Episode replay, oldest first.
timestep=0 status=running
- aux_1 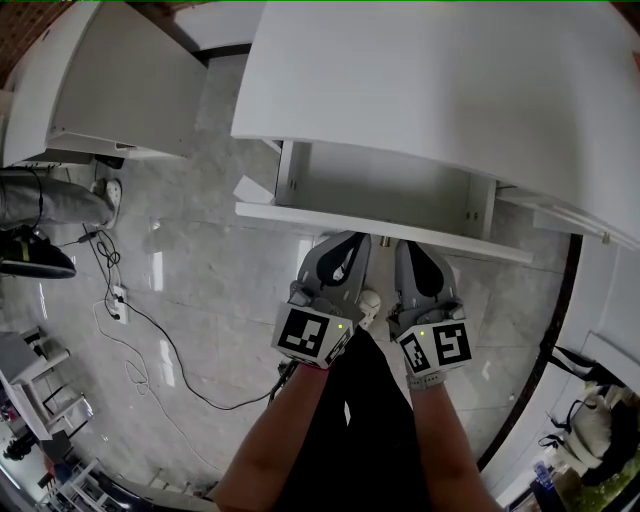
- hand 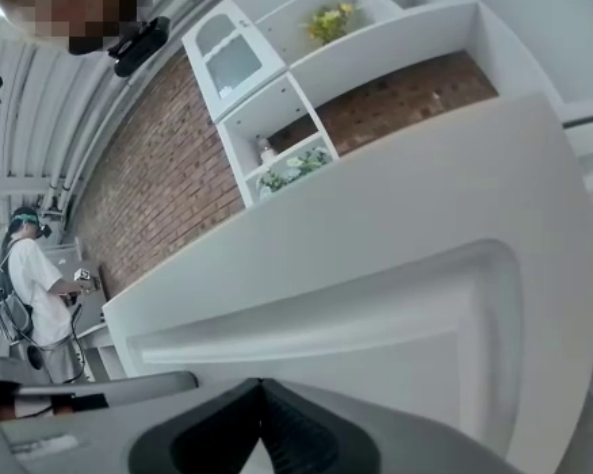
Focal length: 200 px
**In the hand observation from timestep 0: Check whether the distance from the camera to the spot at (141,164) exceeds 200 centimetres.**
No.

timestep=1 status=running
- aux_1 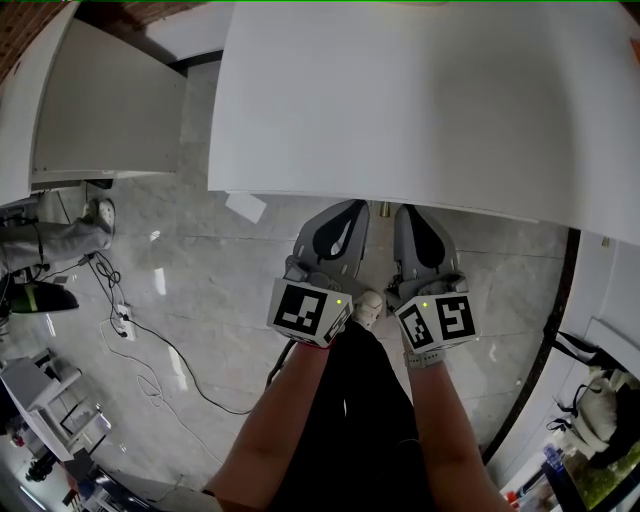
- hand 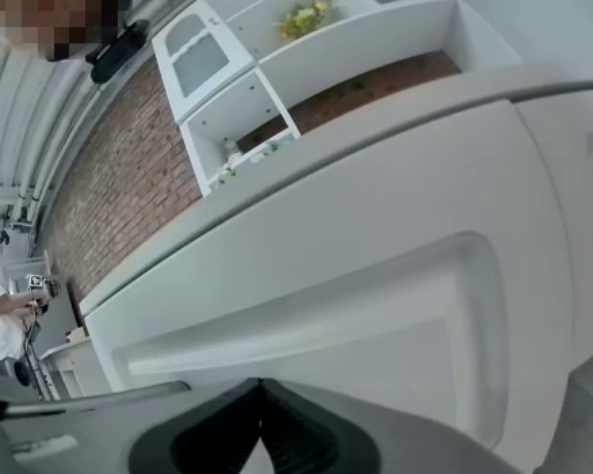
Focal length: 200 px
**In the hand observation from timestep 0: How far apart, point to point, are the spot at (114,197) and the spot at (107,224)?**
30.6 centimetres.

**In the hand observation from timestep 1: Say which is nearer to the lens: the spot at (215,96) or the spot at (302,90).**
The spot at (215,96).

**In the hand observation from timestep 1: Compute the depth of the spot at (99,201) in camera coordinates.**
111.6 centimetres.

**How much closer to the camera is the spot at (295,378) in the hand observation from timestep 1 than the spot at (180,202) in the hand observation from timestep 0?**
103.2 centimetres.

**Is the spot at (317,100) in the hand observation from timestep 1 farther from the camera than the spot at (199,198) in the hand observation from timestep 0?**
No.

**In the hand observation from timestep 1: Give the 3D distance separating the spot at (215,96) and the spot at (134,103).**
113.4 centimetres.

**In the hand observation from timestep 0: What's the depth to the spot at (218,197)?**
102.4 centimetres.

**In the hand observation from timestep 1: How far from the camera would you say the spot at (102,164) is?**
112.2 centimetres.

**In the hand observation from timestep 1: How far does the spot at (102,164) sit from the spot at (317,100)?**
154.2 centimetres.

